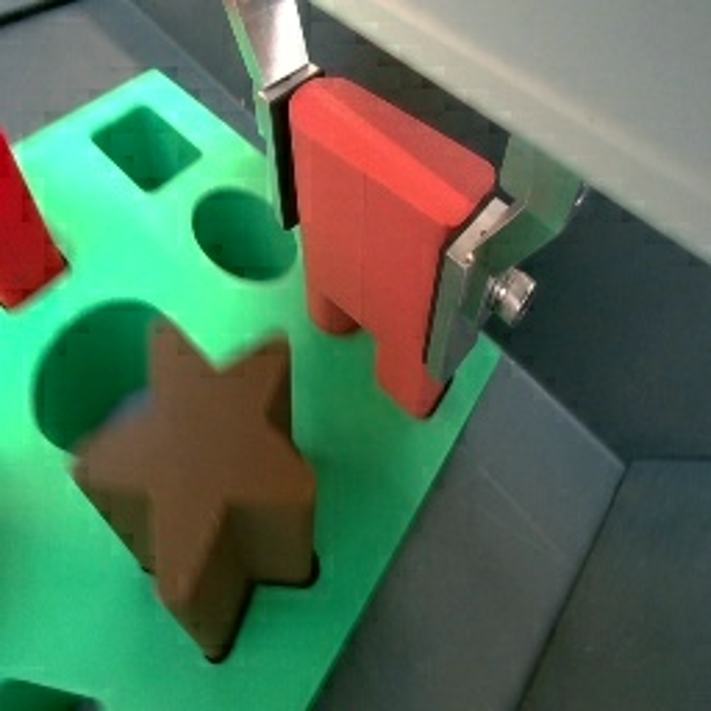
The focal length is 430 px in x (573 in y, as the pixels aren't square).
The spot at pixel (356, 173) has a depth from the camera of 11.7 cm.
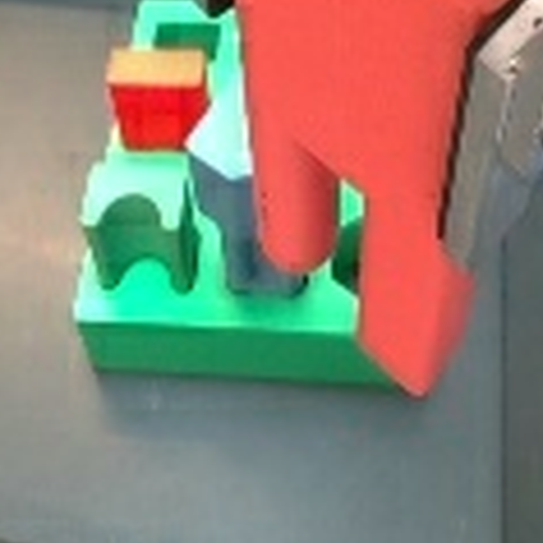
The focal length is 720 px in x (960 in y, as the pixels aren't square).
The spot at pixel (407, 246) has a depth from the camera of 15.1 cm.
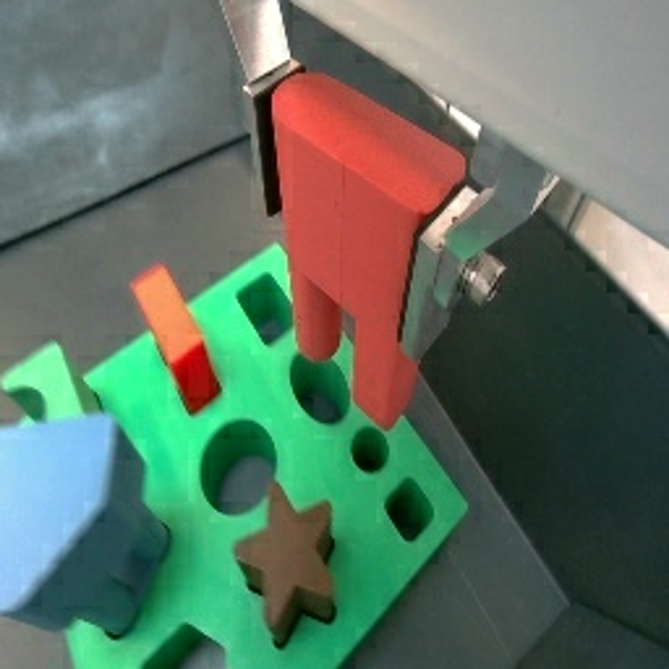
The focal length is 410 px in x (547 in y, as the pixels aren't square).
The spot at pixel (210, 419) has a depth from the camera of 29.5 cm.
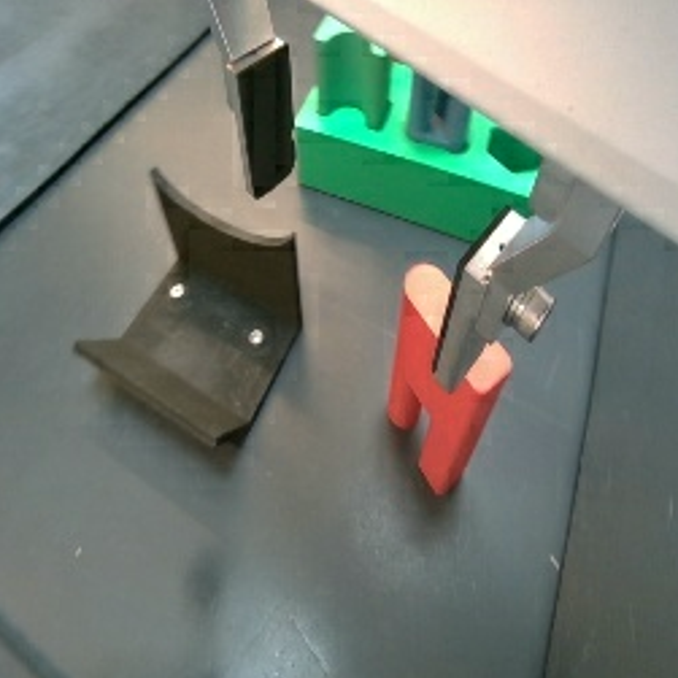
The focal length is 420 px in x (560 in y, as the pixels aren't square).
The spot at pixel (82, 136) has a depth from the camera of 42.9 cm.
